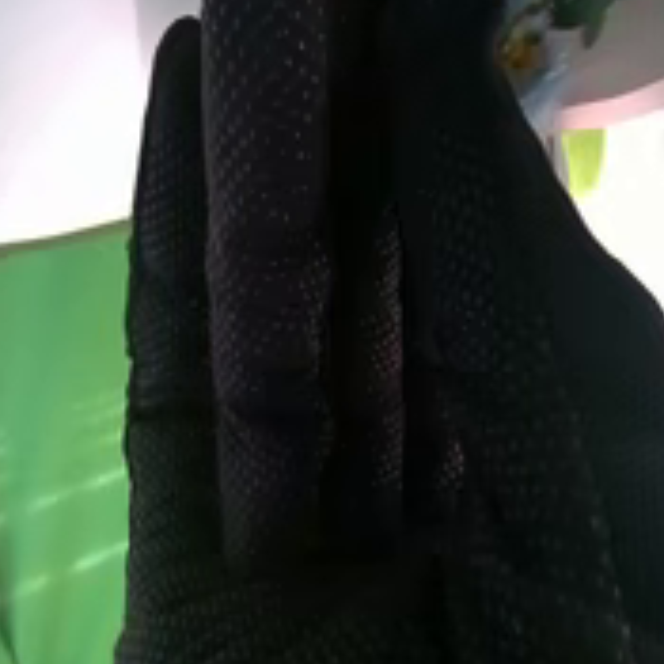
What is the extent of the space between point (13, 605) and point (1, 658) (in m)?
0.074

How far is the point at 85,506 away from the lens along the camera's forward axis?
110.0cm

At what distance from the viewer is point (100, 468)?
3.649 ft

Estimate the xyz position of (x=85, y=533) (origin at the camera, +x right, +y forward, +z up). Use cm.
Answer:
(-64.7, 110.2, -29.7)

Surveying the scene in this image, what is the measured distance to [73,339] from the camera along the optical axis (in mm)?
1073

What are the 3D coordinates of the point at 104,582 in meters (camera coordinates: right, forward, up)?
(-0.608, 1.125, -0.376)

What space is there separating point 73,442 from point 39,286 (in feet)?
0.780

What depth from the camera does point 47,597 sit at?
1.068 m

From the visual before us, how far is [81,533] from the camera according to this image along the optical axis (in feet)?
3.601

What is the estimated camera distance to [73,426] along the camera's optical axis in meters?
1.081

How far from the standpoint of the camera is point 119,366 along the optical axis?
1.121m

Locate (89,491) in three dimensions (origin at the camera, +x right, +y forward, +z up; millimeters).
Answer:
(-638, 1102, -235)

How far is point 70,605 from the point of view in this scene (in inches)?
42.98

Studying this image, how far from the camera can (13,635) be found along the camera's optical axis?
1.037 m

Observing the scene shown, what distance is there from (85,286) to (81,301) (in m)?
0.024
